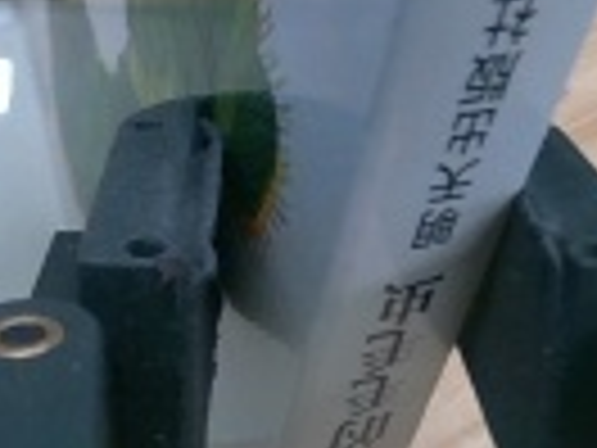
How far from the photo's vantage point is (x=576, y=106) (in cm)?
28.8

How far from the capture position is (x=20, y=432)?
0.06 m

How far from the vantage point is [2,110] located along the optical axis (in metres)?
0.22

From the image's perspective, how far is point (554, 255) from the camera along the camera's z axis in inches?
2.93

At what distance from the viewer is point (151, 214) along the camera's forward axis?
0.08m

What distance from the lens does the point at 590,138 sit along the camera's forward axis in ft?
0.91

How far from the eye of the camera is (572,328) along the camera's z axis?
7.5 cm

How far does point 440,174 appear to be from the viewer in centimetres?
7.3

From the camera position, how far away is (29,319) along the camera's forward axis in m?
0.07
